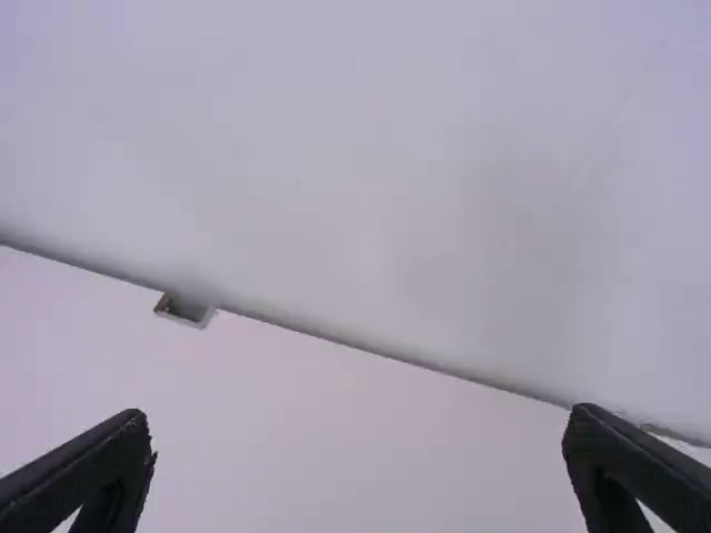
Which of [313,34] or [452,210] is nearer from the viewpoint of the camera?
[313,34]

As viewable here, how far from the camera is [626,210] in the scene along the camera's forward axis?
33.4cm

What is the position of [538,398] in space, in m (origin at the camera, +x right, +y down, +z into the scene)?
(0.219, 0.153, 0.525)

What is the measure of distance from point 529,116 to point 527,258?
132 millimetres

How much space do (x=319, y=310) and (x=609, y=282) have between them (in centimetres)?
29.4

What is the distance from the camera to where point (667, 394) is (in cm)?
47.1

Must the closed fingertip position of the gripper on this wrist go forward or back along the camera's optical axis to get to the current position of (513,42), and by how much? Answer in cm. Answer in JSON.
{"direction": "forward", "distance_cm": 17.7}

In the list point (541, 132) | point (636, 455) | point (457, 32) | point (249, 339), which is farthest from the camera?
point (249, 339)

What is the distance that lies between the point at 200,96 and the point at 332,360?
30.0 centimetres

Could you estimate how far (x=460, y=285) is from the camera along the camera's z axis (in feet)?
1.403

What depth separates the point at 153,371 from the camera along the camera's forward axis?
0.452m

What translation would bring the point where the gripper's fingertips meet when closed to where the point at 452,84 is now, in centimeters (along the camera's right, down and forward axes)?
(6.5, -16.3, 20.2)

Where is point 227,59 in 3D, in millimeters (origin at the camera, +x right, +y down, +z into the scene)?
(-95, -156, 318)

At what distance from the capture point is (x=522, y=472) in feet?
1.465

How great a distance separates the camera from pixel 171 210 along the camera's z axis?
444 mm

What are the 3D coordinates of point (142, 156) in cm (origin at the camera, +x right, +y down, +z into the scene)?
(-19.9, -10.7, 40.1)

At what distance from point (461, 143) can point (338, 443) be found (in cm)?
30.6

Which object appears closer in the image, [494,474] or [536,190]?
[536,190]

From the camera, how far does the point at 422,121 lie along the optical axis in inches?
12.60

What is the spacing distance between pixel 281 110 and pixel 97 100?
168mm

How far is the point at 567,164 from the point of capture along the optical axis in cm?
31.9

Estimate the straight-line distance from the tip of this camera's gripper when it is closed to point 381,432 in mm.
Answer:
380

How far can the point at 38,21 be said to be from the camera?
0.327m

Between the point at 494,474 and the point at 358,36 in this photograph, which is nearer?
the point at 358,36

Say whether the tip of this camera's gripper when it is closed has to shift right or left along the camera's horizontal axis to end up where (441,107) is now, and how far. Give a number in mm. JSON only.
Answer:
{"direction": "right", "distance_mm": 60}

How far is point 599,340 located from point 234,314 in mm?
396

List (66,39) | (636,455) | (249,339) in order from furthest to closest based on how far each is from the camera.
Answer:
(249,339) → (66,39) → (636,455)
